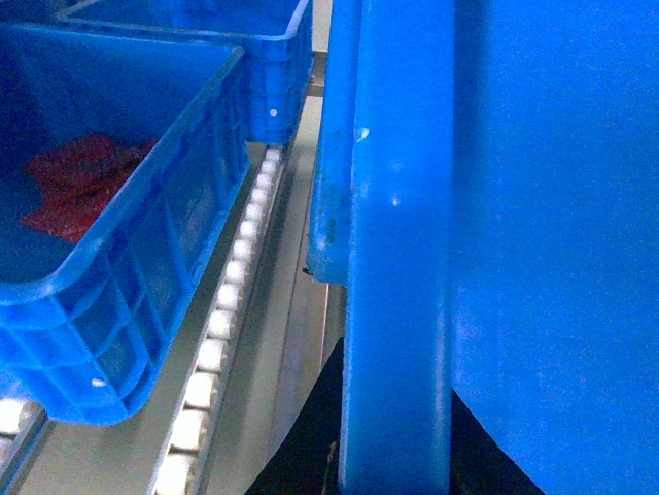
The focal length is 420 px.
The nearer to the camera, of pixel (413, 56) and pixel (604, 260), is pixel (413, 56).
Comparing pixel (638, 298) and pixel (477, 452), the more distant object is pixel (638, 298).
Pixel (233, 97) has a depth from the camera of twenty inches.
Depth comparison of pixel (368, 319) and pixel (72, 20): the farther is pixel (72, 20).
